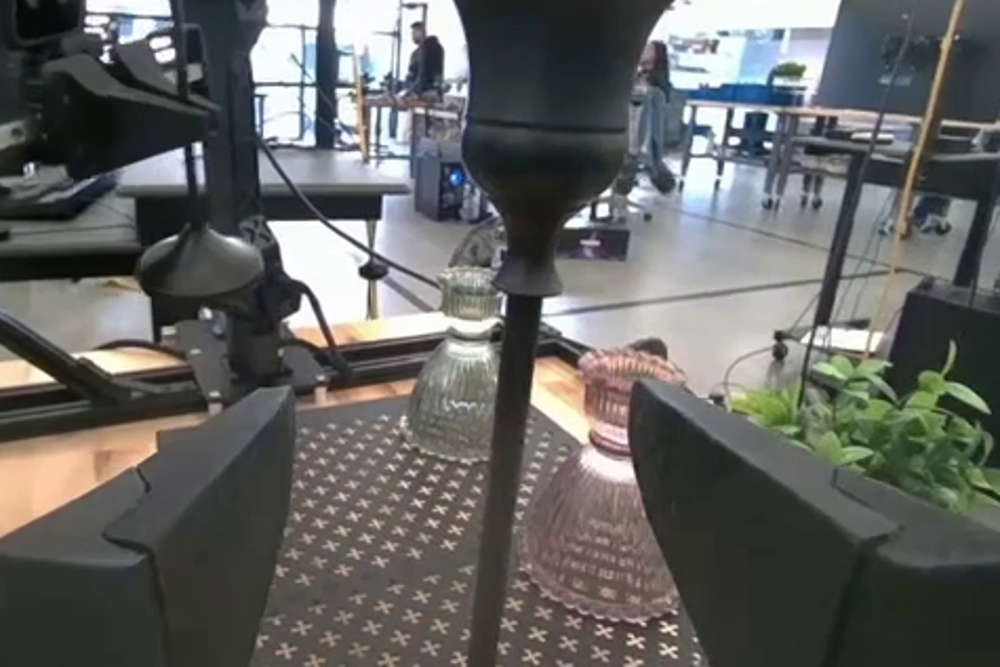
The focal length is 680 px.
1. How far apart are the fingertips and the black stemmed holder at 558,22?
about 0.059 metres
